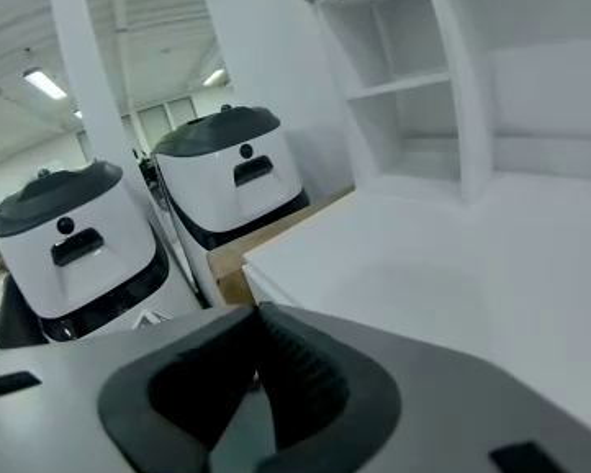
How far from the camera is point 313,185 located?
128.1cm

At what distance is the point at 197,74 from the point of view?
3459 millimetres

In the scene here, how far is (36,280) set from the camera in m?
0.534

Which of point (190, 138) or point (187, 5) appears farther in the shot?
point (187, 5)

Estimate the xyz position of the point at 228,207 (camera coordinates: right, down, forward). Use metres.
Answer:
(-0.239, -0.101, 0.859)

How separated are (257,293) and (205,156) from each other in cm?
51.8

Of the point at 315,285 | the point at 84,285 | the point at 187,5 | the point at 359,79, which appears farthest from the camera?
the point at 187,5

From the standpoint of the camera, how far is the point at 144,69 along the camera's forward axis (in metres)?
2.976

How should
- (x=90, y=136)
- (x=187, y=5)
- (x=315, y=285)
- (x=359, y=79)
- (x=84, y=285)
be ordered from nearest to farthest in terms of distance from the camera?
(x=315, y=285), (x=359, y=79), (x=84, y=285), (x=90, y=136), (x=187, y=5)

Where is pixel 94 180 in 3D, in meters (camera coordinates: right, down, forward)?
(-0.647, -0.156, 0.627)

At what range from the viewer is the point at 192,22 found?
2.298 metres

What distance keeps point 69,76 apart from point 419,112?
1.757 m

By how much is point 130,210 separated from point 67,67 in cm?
111.2

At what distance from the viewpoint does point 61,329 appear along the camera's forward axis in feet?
2.018

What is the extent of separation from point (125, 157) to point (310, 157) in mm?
1079

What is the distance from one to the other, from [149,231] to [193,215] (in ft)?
0.613

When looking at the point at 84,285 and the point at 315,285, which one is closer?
the point at 315,285

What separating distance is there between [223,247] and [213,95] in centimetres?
405.8

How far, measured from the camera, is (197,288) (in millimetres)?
1209

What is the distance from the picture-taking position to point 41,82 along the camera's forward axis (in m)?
1.560

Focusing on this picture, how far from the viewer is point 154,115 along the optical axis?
3.362 meters

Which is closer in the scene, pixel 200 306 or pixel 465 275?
pixel 465 275

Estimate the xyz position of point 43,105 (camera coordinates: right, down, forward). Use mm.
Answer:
(-3802, -1816, 2239)
